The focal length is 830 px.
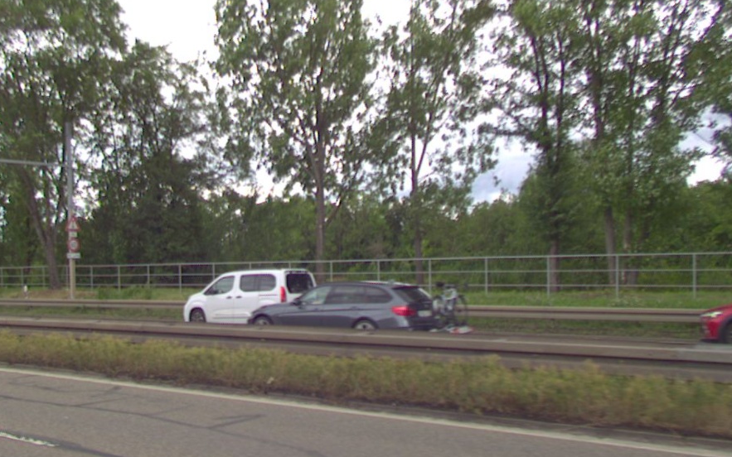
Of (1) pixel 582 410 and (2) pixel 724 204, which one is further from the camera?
(2) pixel 724 204

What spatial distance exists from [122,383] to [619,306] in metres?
16.0

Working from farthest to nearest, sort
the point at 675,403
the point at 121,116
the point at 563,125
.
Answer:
1. the point at 121,116
2. the point at 563,125
3. the point at 675,403

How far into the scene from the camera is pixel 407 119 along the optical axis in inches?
1564

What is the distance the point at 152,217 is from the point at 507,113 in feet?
63.5

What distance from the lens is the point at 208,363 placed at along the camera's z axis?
36.9ft

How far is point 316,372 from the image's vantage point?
10.4m

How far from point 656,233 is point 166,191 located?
23863 millimetres

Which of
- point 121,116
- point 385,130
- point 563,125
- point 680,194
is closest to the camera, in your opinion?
point 680,194

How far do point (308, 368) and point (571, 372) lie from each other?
3273 millimetres

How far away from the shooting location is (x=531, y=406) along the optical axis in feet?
28.9

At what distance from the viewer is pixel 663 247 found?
29.2 metres

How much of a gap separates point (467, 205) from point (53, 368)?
26324 millimetres

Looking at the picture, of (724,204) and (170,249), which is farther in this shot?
(170,249)

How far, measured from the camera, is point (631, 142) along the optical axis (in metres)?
29.5

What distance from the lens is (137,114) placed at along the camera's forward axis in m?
43.1

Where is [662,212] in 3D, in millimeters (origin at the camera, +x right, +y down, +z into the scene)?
(9574, -469, 28904)

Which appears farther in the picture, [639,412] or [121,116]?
[121,116]

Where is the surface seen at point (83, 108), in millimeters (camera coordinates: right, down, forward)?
(-15966, -6685, 45441)

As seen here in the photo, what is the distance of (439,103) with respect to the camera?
34267 millimetres

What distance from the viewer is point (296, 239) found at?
4528 centimetres

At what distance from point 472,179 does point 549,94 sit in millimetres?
7121

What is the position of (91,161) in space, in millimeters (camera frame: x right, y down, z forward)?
(-16685, -4036, 48792)
